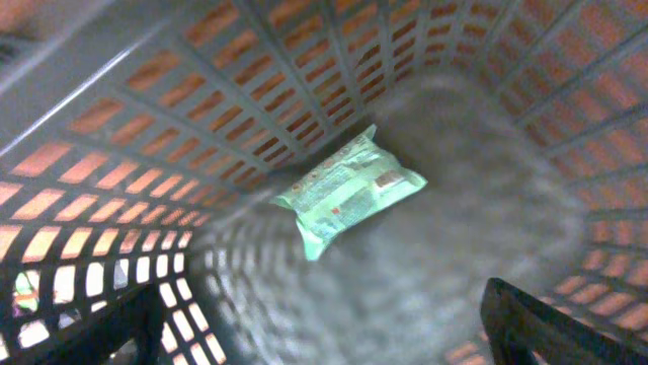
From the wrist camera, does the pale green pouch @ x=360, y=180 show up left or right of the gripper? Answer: right
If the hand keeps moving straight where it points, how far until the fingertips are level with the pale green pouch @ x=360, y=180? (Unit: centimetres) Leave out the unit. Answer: 20.1
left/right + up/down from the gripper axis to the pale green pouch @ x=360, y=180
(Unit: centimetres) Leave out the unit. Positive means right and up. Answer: [3.2, -5.8]
